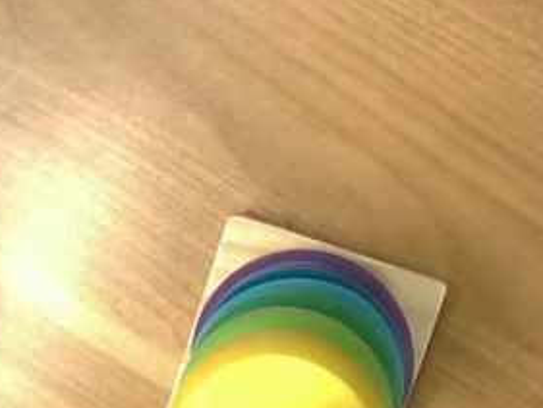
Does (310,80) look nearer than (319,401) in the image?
No

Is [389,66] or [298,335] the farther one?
[389,66]

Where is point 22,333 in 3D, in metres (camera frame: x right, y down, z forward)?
(-0.101, 0.052, 0.299)

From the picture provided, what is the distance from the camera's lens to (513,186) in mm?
286

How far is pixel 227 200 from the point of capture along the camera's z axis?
0.29 m

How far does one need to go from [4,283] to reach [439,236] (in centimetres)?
17.3

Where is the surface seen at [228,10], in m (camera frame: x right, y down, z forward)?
(-0.016, -0.072, 0.295)

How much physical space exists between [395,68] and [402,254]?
0.229 ft

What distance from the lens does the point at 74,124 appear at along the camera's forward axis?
0.979 ft

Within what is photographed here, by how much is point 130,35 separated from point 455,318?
0.542ft

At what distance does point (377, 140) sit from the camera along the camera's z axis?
290 millimetres

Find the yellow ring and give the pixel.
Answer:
(285,379)

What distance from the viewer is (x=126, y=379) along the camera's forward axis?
0.970 feet

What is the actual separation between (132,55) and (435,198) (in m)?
0.13

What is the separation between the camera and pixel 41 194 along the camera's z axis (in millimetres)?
299

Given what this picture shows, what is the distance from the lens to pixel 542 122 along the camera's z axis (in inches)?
11.26

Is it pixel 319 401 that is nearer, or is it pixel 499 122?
pixel 319 401

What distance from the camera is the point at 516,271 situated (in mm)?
286
